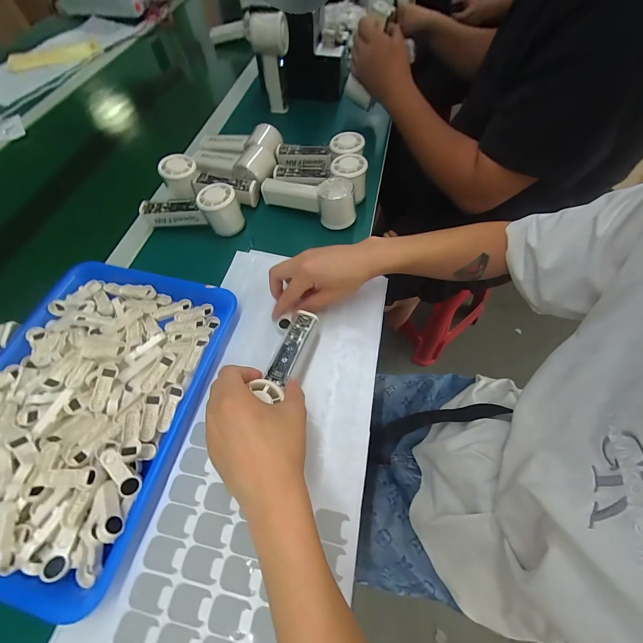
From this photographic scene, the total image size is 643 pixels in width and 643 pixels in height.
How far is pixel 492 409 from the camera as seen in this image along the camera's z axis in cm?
41.9

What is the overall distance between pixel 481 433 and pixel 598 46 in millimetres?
475

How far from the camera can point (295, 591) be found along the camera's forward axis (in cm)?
18.2

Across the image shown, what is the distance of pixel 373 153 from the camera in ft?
2.053

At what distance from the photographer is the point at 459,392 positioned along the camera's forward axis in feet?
1.629

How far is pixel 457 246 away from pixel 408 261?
69 millimetres

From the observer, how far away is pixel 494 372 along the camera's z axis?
124.2 cm

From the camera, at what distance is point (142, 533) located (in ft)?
0.902

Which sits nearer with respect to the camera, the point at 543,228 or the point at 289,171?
the point at 543,228

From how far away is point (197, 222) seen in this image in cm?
45.4

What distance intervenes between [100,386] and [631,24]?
0.691 meters

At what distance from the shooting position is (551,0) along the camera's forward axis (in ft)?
1.328

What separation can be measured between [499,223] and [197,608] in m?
0.525

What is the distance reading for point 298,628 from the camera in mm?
174

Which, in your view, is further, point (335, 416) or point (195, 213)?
point (195, 213)

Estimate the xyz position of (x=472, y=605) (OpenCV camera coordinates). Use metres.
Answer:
(0.190, 0.359, 0.368)

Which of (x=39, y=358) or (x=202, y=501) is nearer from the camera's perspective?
(x=202, y=501)

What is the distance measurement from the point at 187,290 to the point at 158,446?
0.197 m

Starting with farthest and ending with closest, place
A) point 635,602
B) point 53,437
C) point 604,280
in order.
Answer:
point 53,437, point 604,280, point 635,602

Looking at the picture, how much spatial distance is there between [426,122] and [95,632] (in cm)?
72.2

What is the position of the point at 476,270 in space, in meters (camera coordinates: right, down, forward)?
(0.204, -0.067, 0.383)

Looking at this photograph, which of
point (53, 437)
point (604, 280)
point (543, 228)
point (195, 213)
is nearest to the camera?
point (604, 280)

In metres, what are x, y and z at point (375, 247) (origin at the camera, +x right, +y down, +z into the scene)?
(0.066, -0.089, 0.351)
